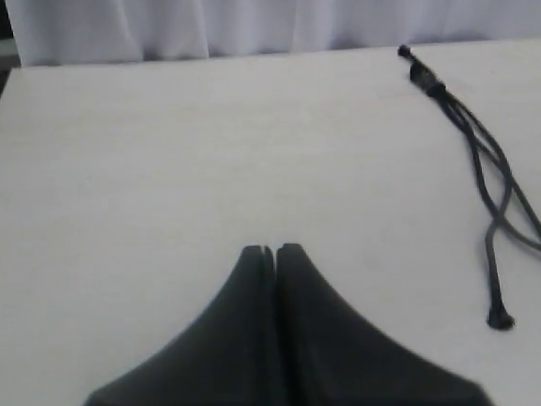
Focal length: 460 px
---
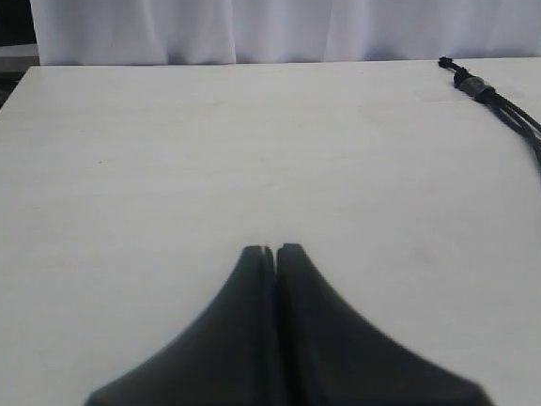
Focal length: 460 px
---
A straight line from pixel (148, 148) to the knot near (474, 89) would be 0.404 m long.
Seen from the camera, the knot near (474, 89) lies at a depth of 0.577 m.
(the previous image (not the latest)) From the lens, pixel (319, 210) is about 0.485 m away.
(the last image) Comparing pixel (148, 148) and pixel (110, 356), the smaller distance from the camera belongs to pixel (110, 356).
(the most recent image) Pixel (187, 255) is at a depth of 0.360 m.
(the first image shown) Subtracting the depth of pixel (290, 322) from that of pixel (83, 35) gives 0.546 m.
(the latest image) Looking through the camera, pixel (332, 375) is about 0.061 m away.
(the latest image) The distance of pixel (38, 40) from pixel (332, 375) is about 0.666 m.
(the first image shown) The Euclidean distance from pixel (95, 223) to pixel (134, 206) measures 0.041 m.
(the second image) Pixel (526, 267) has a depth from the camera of 0.360 m.
